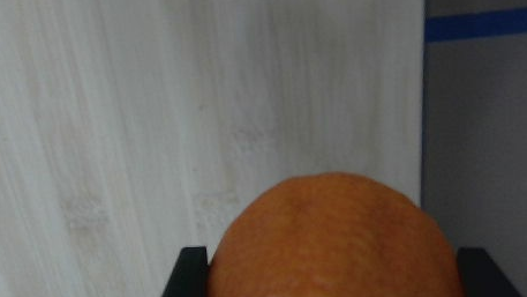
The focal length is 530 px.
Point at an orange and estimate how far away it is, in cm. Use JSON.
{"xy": [333, 276], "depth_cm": 11.1}
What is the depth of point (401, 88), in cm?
21.3
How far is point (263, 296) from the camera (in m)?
0.11
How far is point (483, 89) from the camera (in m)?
0.22
